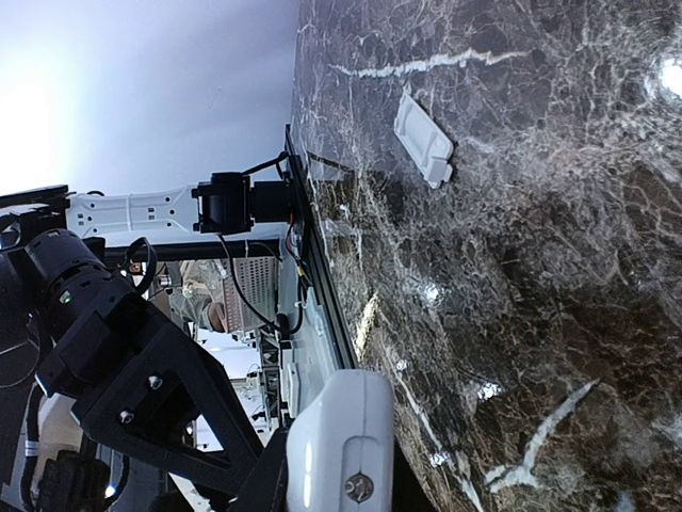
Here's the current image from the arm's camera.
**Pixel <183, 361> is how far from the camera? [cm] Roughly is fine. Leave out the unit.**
14

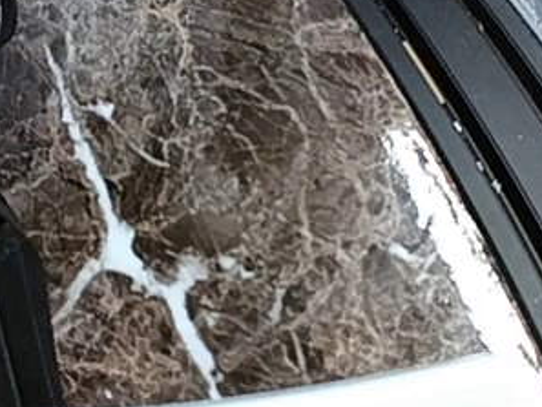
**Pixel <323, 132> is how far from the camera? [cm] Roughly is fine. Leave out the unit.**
22

